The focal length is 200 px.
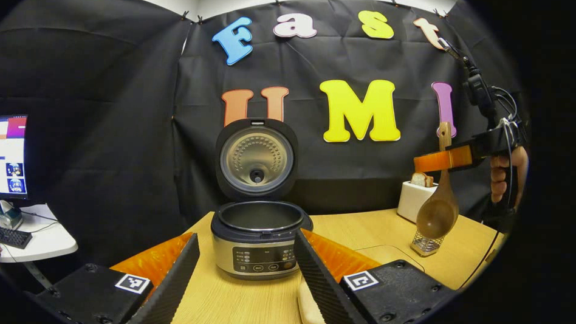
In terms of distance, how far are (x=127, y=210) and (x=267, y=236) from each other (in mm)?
751

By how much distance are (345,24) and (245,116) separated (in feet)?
2.472

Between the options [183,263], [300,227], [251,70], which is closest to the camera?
[183,263]

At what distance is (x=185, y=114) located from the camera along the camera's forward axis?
82.7 cm

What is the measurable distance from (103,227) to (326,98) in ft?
3.894

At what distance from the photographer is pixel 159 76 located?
2.432ft

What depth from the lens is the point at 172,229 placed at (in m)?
0.819

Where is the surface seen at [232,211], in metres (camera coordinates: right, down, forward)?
(-0.123, 0.132, 0.416)

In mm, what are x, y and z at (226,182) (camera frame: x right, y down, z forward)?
(-163, 63, 494)

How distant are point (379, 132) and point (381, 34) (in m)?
0.570

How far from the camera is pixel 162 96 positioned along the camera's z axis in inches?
30.50

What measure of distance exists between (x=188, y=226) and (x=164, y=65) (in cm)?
101.8

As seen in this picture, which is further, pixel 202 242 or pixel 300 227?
pixel 202 242

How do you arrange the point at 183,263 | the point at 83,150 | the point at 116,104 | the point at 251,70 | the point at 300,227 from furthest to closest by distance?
the point at 251,70 → the point at 116,104 → the point at 83,150 → the point at 300,227 → the point at 183,263

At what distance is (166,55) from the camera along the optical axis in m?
0.753

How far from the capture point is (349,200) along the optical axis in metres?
0.817

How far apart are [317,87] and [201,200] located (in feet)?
2.703

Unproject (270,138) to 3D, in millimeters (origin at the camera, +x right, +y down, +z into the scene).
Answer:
(-43, -67, 488)

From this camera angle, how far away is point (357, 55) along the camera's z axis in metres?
0.719

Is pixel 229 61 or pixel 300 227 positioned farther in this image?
pixel 229 61

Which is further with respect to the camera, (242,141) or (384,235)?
(384,235)

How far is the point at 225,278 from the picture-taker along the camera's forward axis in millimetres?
334

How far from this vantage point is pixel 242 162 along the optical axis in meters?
0.505
